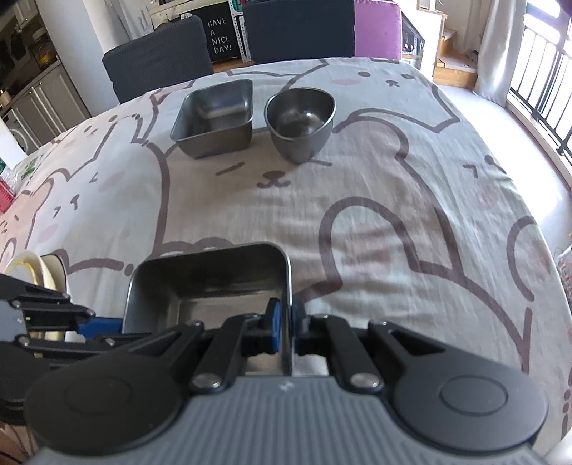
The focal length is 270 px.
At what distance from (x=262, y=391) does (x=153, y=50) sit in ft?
3.36

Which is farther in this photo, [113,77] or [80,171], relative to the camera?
[113,77]

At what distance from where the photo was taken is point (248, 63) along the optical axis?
163.7 centimetres

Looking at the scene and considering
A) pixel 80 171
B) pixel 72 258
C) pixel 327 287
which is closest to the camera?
pixel 327 287

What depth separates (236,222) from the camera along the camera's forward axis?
0.27 metres

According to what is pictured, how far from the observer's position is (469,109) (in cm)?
152.6

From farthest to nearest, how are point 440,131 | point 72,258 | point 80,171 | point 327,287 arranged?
point 80,171, point 440,131, point 72,258, point 327,287

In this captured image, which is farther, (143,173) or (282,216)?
(143,173)

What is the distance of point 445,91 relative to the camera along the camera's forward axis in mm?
1676

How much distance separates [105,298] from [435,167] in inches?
16.17

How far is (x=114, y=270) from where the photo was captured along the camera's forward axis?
0.833 ft

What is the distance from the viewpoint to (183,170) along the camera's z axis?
12.64 inches

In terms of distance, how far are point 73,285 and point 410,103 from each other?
0.55 m

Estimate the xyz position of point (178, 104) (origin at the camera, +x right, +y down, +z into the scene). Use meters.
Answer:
(-0.201, -0.261, 0.422)

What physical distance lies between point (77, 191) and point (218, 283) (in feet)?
1.14

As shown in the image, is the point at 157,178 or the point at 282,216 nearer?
the point at 282,216

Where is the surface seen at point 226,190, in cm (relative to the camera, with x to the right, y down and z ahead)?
(-6.7, -5.9, 29.1)

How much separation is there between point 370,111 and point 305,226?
225mm

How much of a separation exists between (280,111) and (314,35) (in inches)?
27.16

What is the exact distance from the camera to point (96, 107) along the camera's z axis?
170.0 centimetres

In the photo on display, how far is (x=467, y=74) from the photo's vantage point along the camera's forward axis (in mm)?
1602

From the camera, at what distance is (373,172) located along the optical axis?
0.926 feet

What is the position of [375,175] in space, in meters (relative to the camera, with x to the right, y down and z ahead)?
(0.100, -0.076, 0.280)
